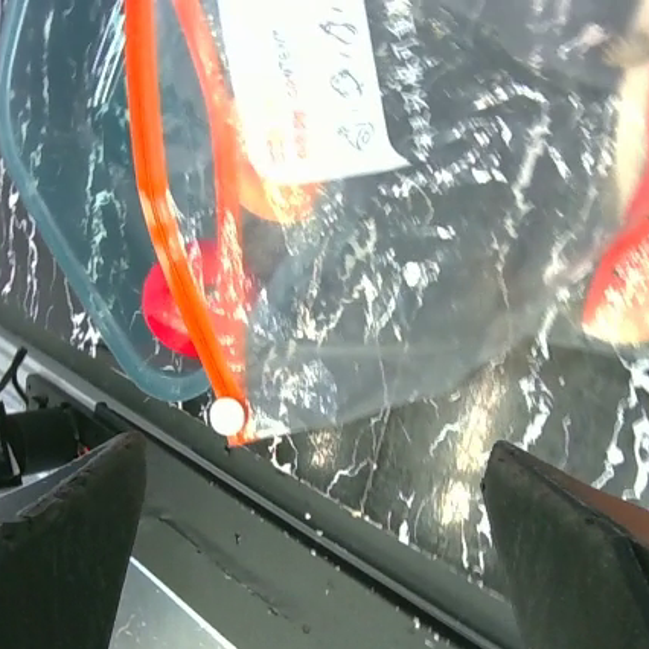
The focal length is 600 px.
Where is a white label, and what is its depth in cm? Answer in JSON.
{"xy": [300, 54], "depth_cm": 21.3}
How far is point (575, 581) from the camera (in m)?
0.096
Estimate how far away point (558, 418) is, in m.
0.303
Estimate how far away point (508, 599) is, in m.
0.329
